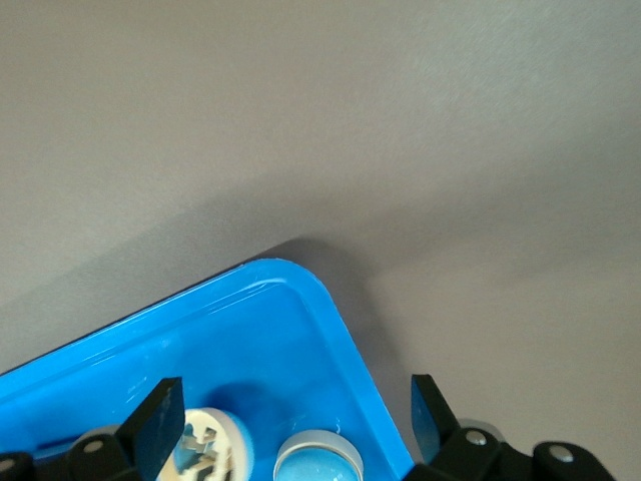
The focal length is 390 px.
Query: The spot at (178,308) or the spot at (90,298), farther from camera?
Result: The spot at (90,298) lies farther out.
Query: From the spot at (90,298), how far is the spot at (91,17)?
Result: About 18.3 cm, straight-line.
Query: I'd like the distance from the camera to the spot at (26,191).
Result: The depth is 26.1 cm.
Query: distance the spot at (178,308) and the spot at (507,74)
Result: It comes to 23.1 cm.
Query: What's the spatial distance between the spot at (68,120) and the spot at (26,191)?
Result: Approximately 6.0 cm.
